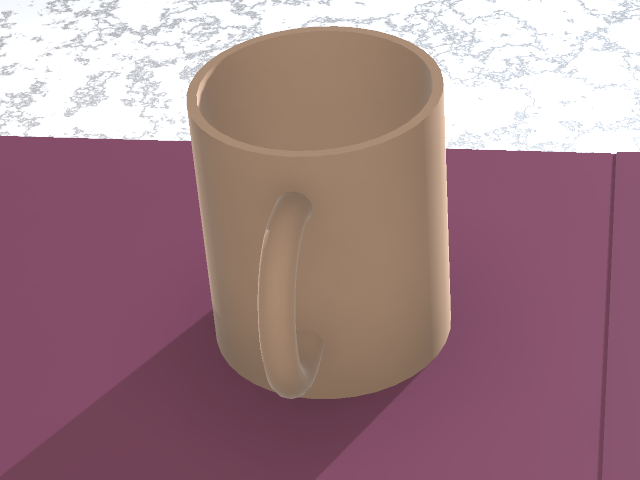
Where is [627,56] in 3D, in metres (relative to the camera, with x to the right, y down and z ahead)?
(0.594, -0.355, 3.370)

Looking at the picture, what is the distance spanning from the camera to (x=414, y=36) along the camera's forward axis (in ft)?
11.459

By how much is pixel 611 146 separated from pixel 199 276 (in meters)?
2.606

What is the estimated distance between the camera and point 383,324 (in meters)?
0.505

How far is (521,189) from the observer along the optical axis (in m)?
0.601

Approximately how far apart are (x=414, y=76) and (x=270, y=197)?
6.7cm

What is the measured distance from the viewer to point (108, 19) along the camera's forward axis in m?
3.643

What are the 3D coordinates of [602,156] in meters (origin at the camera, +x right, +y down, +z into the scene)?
(0.099, -0.029, 0.614)

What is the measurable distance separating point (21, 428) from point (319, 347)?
92mm

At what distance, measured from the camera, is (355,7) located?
3.612 metres

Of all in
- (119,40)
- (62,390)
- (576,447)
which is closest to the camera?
(576,447)

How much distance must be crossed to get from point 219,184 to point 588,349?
0.126 m

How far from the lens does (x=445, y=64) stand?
339.2cm

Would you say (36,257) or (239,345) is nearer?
(239,345)

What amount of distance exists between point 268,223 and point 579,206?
0.162 meters

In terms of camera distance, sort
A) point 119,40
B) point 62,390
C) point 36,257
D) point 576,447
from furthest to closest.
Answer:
point 119,40
point 36,257
point 62,390
point 576,447

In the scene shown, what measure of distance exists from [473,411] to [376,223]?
66 mm

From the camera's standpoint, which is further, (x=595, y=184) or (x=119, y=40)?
(x=119, y=40)

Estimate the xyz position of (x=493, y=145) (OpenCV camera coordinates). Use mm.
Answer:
(312, -170, 3139)

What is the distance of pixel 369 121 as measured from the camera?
1.770 feet

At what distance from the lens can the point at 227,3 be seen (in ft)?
12.027

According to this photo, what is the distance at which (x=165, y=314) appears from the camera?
55.6 cm

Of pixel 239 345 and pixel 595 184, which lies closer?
pixel 239 345
